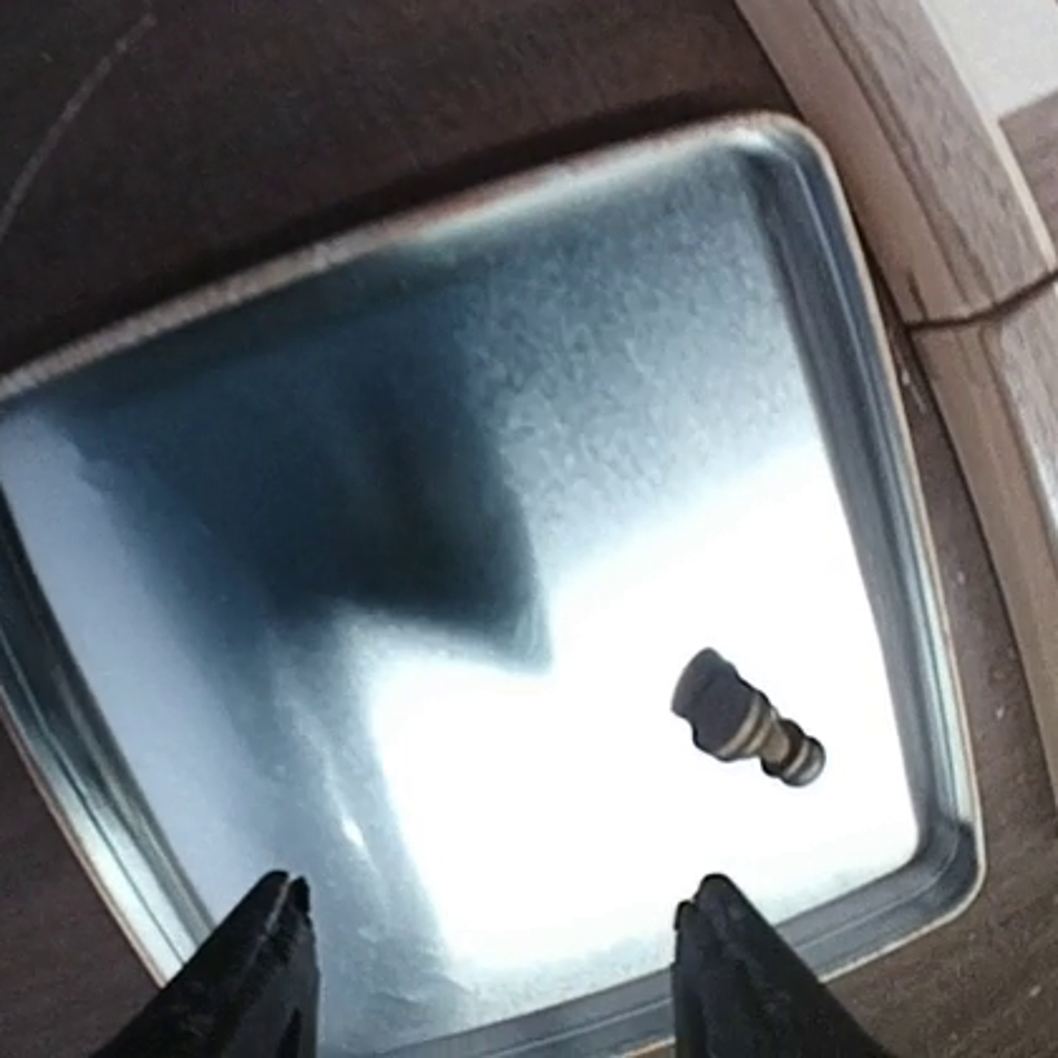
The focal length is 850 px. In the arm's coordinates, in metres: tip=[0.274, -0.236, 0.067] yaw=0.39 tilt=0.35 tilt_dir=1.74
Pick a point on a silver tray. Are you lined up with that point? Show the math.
Silver tray: at (416, 605)
Spot straight below the gripper: (470, 742)
Offset right in the image ≈ -0.010 m
Offset up in the image ≈ 0.026 m
Image right, in the arm's axes = (cos(yaw), sin(yaw)) = (cos(0.39), sin(0.39)) = (0.925, 0.380)
Image up, in the arm's axes = (-sin(yaw), cos(yaw)) = (-0.380, 0.925)
Move = offset right × image right + offset up × image up = -0.010 × (0.925, 0.380) + 0.026 × (-0.380, 0.925) = (-0.019, 0.020) m
New position = tip + move = (0.274, -0.236) + (-0.019, 0.020) = (0.255, -0.216) m
Distance to move = √((-0.019)² + 0.020²) = 0.028 m
Lined up (within 0.02 m)? 0.028 ≥ 0.02, so no
